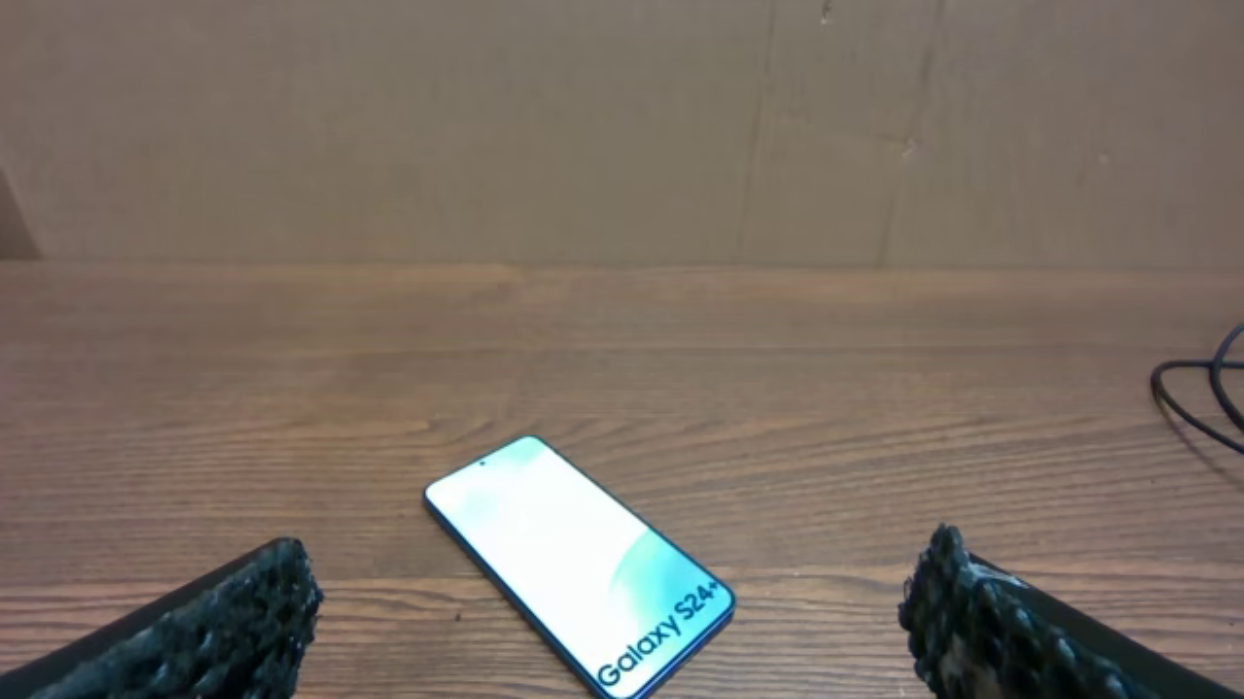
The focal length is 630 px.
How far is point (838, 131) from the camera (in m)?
0.561
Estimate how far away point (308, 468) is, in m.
0.354
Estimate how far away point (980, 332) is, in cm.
51.5
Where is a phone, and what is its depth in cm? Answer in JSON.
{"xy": [615, 595], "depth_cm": 27.7}
